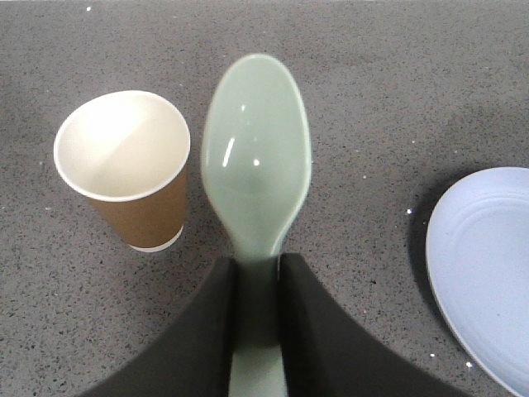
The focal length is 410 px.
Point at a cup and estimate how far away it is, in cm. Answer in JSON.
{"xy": [128, 165], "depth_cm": 33.5}
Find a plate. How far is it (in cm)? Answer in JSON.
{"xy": [488, 265], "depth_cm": 37.2}
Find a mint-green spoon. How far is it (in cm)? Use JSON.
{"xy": [257, 158], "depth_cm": 12.5}
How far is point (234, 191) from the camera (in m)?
0.12
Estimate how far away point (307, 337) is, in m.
0.08
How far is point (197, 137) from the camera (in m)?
0.43
